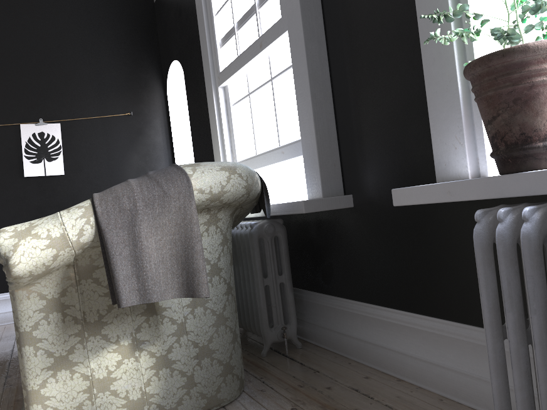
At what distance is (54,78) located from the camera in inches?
243

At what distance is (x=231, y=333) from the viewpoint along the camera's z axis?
2671 millimetres

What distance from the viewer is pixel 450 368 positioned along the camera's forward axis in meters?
2.33

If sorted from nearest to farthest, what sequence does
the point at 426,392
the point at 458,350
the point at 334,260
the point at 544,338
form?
the point at 544,338
the point at 458,350
the point at 426,392
the point at 334,260

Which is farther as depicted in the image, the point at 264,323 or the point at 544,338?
the point at 264,323

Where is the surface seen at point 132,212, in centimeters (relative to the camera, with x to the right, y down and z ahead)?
(-55, 3, 216)

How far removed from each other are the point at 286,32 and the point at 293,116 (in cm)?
50

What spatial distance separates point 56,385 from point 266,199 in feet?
4.28

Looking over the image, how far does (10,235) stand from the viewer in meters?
2.07

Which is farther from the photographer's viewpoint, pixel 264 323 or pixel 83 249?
pixel 264 323

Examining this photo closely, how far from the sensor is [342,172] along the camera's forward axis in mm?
3035

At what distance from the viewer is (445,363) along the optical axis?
7.78 ft

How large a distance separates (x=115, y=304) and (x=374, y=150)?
4.61 feet

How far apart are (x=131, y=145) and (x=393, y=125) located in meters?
4.47

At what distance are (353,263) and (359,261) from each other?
0.24 feet

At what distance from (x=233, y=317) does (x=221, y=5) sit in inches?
103

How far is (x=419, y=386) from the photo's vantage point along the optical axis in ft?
8.29

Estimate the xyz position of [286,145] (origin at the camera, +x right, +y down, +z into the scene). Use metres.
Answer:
(0.09, -0.38, 3.53)

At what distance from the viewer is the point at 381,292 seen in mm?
2815

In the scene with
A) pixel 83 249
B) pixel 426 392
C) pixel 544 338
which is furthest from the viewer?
pixel 426 392

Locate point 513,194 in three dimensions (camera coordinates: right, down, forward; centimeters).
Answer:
(69, -3, 159)

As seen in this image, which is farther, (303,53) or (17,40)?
(17,40)

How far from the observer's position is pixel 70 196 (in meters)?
6.17
